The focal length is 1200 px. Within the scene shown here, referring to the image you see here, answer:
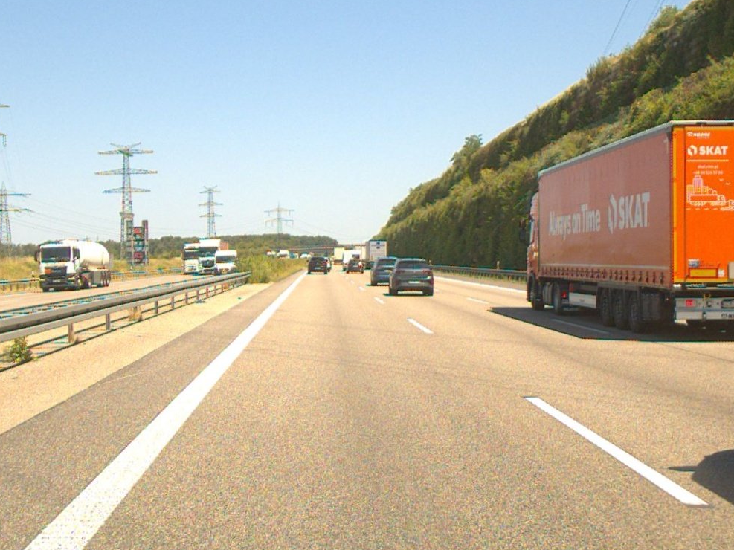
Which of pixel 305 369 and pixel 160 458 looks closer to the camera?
pixel 160 458

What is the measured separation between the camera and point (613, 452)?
9.70 meters

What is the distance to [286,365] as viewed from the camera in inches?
680

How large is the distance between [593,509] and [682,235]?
15.5 metres

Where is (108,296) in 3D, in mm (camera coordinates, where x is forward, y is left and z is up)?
(27588, 5947, -489)

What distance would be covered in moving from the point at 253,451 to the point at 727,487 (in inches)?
142

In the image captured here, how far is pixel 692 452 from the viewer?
973 centimetres

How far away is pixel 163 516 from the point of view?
712 cm

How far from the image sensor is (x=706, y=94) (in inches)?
2208

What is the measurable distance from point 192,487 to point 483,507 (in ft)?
6.28

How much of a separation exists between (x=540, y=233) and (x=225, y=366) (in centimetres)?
2107

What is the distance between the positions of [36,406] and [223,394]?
84.0 inches

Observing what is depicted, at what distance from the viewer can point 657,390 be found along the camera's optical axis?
14.2 m

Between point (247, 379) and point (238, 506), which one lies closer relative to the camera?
point (238, 506)

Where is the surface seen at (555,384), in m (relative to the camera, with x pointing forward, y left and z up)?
(14.89, -2.32, -1.29)

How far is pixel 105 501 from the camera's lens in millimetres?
7579

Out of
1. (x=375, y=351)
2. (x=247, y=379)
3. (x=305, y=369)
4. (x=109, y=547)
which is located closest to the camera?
(x=109, y=547)

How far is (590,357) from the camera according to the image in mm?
18894

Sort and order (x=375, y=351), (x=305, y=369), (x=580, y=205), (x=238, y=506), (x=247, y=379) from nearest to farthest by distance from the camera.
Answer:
(x=238, y=506), (x=247, y=379), (x=305, y=369), (x=375, y=351), (x=580, y=205)

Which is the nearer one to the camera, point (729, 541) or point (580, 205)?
point (729, 541)

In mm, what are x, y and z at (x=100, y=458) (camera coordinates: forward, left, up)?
(9142, 2033, -1337)

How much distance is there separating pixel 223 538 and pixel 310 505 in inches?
36.5

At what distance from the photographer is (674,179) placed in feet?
74.2
